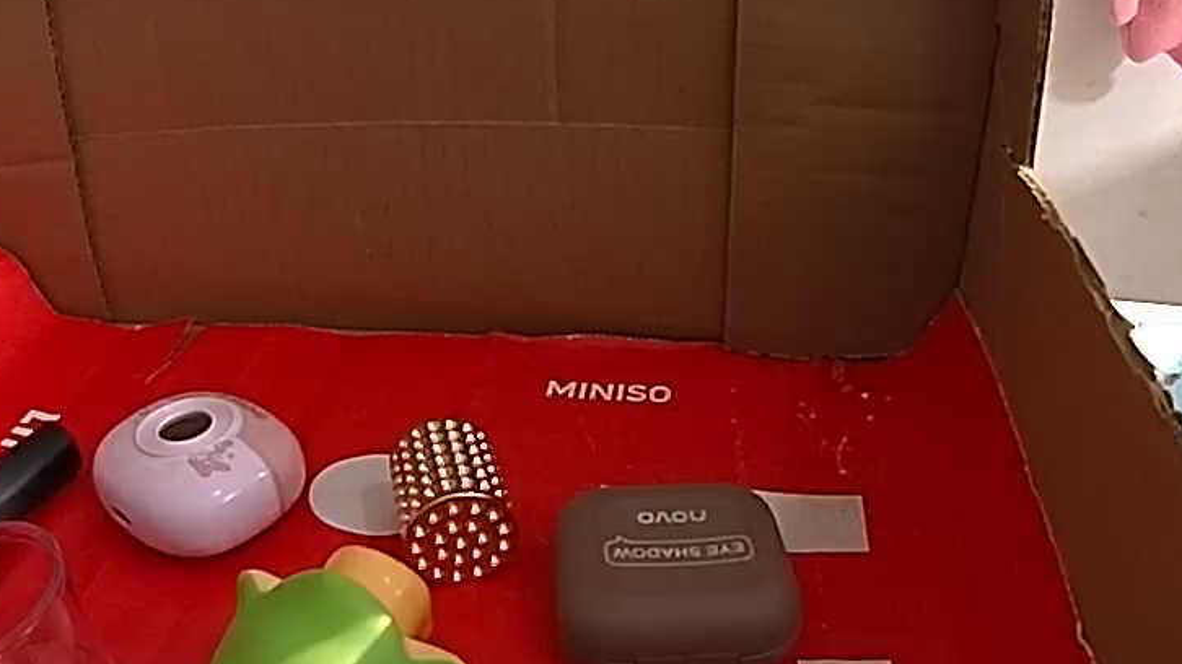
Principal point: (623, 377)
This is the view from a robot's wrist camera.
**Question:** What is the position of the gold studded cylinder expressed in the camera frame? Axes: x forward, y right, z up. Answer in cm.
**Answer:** (21.3, -3.9, -1.7)

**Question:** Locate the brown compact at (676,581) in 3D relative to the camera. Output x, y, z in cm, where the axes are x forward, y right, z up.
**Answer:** (19.3, 0.9, -3.2)

